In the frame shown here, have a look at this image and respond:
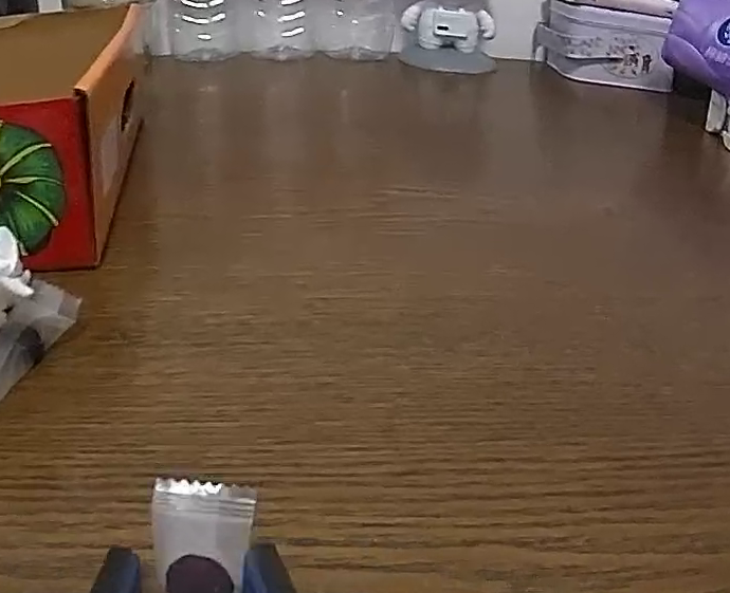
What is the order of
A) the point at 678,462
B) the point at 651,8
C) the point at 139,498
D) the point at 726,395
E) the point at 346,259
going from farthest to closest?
the point at 651,8, the point at 346,259, the point at 726,395, the point at 678,462, the point at 139,498

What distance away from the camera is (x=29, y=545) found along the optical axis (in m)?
0.172

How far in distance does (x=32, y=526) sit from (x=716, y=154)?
479 millimetres

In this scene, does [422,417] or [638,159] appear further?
[638,159]

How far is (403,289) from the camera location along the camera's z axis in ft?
0.969

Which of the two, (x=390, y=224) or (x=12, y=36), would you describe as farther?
(x=12, y=36)

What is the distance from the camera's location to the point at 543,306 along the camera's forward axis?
0.292 m

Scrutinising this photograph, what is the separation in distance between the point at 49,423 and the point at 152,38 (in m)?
0.481

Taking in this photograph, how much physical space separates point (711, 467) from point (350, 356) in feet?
0.394

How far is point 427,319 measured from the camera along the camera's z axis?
276 mm

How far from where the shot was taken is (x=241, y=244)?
32.1 centimetres

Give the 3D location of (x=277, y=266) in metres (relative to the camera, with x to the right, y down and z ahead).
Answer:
(-0.034, -0.011, 0.305)

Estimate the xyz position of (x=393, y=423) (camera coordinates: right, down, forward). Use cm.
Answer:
(0.8, 3.6, 22.5)

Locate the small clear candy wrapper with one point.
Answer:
(198, 571)

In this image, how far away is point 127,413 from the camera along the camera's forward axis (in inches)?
8.66

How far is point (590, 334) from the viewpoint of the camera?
0.277 meters

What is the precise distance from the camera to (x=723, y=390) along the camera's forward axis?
0.253 m

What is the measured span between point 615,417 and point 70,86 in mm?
387
